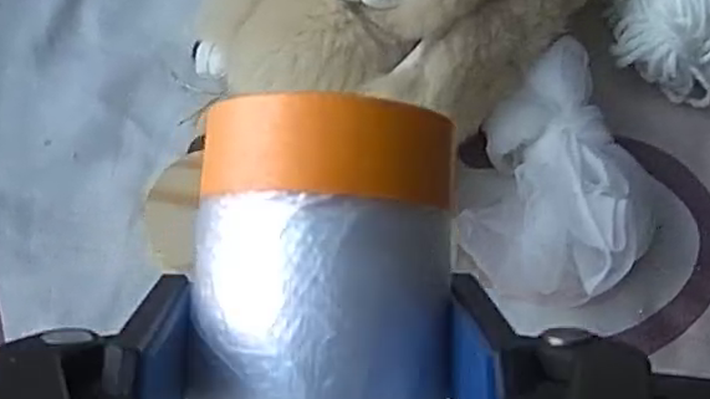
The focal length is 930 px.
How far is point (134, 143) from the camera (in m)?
0.307
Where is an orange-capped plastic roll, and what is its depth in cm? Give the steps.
Position in the image: (364, 148)
Edges: (206, 142), (453, 154)
Span in the image = √((453 - 206)² + (154 - 142)²) = 247 px
Actual span ≈ 3.8 cm
Distance = focal length · actual span / span in the image = 930 · 3.8 / 247 = 14.3 cm
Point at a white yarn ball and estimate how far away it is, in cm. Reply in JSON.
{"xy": [682, 24], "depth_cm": 30.1}
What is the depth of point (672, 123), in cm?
32.7
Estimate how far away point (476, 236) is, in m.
0.276
